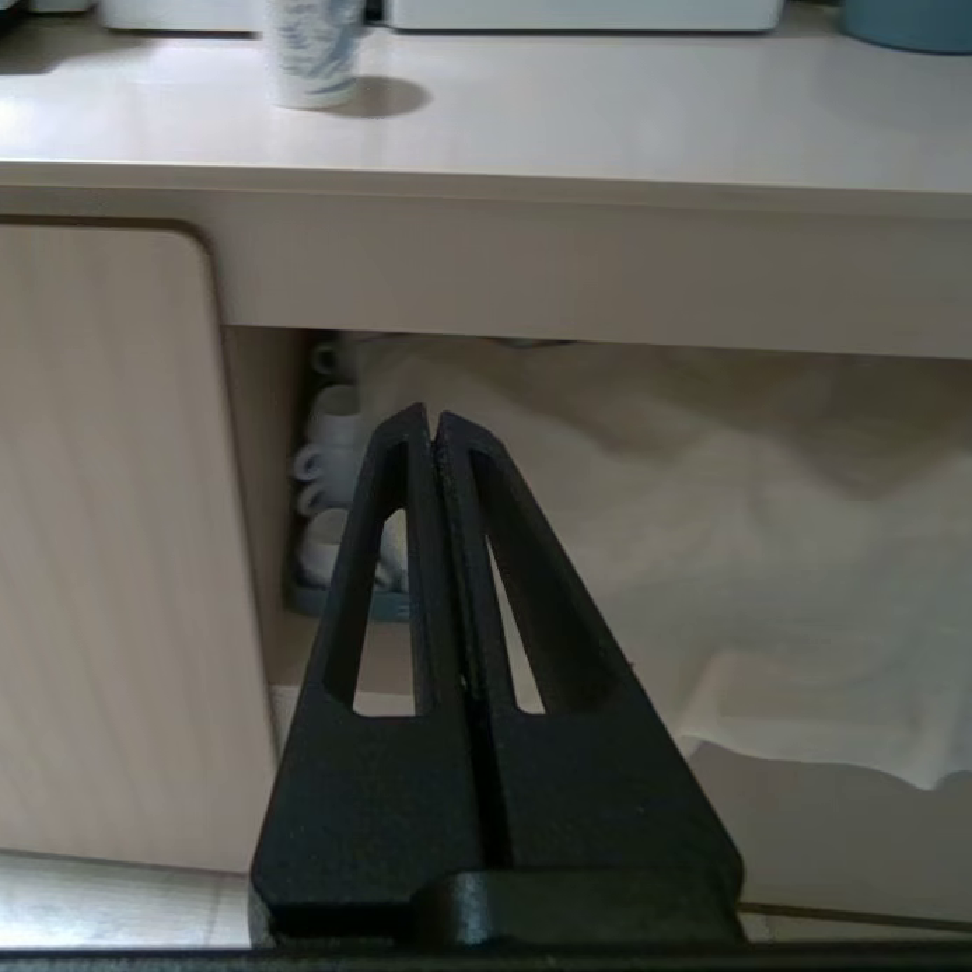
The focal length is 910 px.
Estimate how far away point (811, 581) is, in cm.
77.6
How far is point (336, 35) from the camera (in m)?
0.53
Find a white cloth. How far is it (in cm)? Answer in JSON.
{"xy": [878, 535], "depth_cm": 75.0}
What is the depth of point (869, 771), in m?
0.83
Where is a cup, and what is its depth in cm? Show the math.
Location: (300, 7)
Edge pixels: (262, 36), (359, 36)
Apparent size = 359 − 262 = 97 px
Actual size ≈ 5.6 cm
Depth = focal length × actual size ÷ apparent size = 910 × 5.6 ÷ 97 = 52.5 cm
